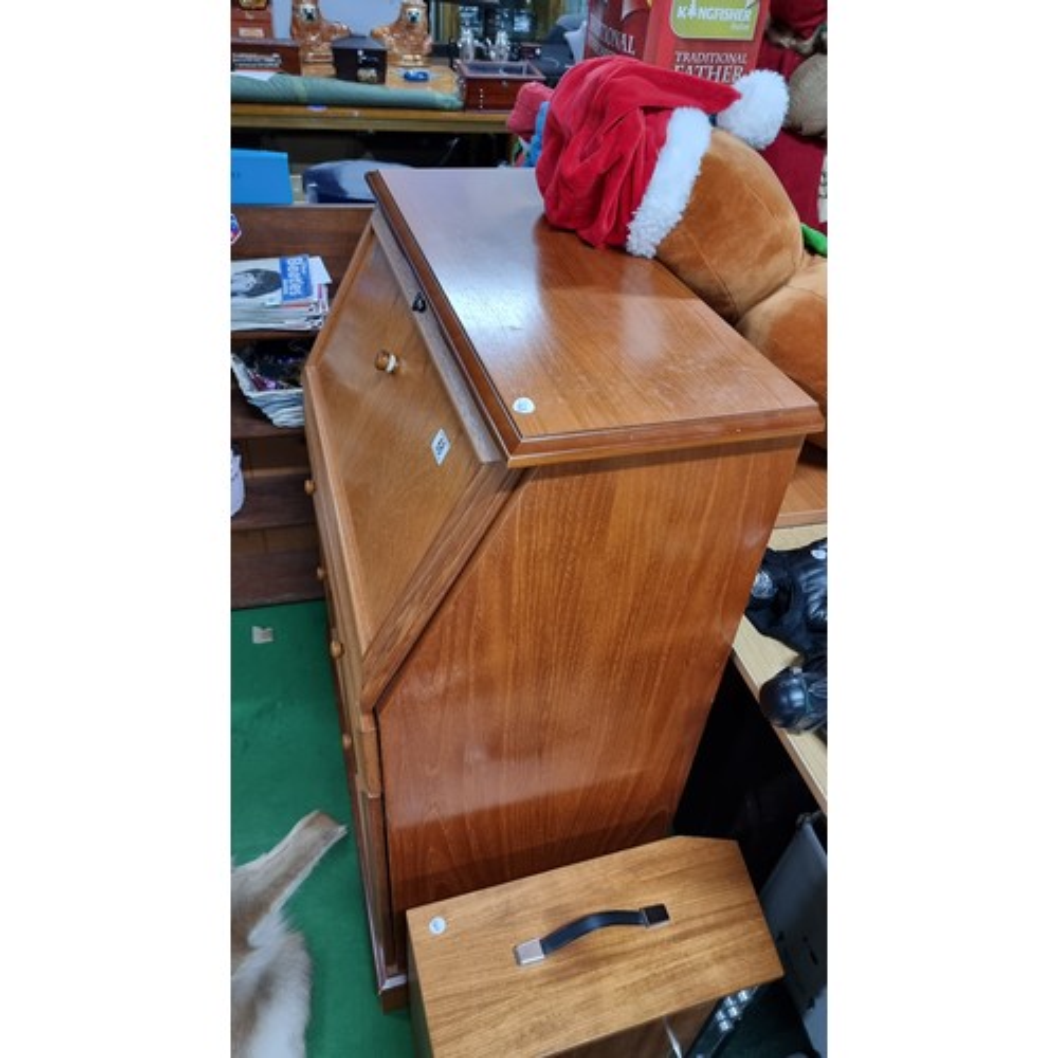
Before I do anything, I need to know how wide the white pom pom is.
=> 0.10 metres.
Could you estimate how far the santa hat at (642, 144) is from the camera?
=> 1.24 metres.
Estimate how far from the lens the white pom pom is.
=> 1.36 metres.
